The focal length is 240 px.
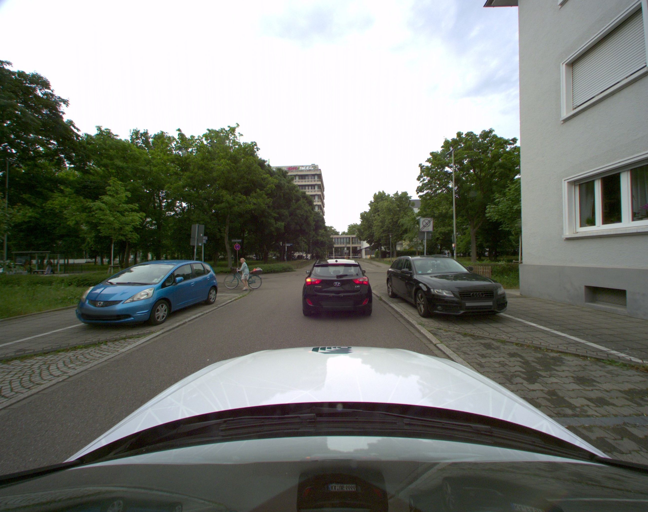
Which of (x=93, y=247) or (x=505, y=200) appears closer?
(x=505, y=200)

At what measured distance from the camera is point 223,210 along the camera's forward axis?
2310 cm

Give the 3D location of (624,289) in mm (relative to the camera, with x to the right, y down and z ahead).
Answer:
(6253, 728, 5121)

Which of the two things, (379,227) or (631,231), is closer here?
(631,231)

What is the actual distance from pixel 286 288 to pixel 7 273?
8.72 m

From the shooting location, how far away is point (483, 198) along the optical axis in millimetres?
24447

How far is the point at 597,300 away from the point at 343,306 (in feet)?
20.2

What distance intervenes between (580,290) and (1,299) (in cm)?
1561

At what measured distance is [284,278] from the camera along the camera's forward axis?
1750cm

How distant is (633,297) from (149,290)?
10.5 metres

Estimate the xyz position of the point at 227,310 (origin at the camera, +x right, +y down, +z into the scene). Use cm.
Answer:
(-310, 168, 743)

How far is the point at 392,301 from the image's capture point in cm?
755

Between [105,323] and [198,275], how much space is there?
10.4 ft

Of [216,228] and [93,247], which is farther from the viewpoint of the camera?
[93,247]

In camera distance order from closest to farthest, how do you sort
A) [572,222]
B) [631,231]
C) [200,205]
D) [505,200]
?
[631,231]
[572,222]
[505,200]
[200,205]

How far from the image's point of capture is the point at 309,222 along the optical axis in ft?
98.1

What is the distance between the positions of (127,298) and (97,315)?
635mm

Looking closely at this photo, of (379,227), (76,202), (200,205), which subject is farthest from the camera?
(379,227)

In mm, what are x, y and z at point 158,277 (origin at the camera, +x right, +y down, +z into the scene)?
(-5262, 700, 7504)

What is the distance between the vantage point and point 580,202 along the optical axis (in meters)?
6.56

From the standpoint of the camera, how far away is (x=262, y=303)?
8211 millimetres

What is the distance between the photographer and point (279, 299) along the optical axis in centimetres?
881

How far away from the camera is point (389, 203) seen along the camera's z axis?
4209 cm
